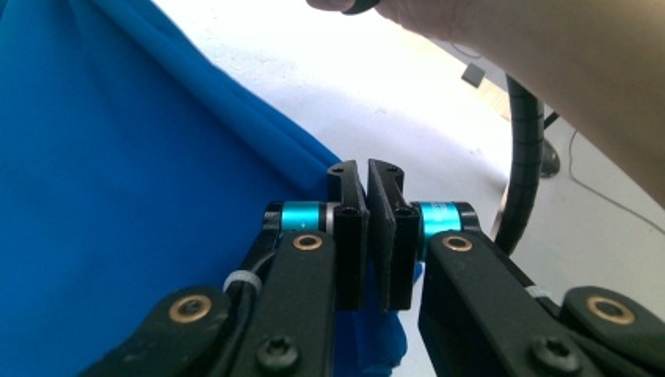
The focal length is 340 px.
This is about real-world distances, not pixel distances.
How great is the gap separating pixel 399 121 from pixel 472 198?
0.239ft

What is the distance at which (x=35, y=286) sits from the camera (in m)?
0.095

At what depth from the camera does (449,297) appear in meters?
0.066

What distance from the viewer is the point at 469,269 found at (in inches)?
2.60

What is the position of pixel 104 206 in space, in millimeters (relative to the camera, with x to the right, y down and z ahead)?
(-81, 6, 121)

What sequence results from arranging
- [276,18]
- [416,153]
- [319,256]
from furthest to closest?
1. [276,18]
2. [416,153]
3. [319,256]

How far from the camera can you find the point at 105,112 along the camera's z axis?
0.155 m

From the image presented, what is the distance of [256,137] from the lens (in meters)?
0.164

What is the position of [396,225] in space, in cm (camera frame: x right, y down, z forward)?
(1.5, 0.9, 8.2)

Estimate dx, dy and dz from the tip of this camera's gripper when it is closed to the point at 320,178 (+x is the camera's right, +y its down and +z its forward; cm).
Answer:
(-1.5, -0.7, 4.4)

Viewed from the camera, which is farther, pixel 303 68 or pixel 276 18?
pixel 276 18

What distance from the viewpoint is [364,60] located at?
0.278 metres

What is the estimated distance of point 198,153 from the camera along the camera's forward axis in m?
0.162

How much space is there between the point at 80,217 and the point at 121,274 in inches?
1.04

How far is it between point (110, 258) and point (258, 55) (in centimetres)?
17.0

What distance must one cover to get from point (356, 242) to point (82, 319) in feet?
0.260

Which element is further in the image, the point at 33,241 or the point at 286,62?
the point at 286,62

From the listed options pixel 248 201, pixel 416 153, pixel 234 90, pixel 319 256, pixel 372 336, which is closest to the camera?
pixel 319 256

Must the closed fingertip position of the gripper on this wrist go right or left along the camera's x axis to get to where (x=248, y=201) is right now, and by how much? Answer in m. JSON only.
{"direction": "left", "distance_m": 0.048}

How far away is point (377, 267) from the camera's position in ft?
0.312

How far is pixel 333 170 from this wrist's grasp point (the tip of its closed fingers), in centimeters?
1.3

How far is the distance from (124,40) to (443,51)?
0.939 feet

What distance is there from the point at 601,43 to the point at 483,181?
0.120m

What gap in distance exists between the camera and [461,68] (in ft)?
1.106

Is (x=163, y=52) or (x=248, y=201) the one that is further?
(x=163, y=52)

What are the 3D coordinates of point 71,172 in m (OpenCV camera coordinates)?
(-0.096, -0.006, 0.125)

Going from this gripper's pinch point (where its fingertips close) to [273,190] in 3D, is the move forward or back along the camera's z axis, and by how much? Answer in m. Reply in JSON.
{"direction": "forward", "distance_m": 0.050}
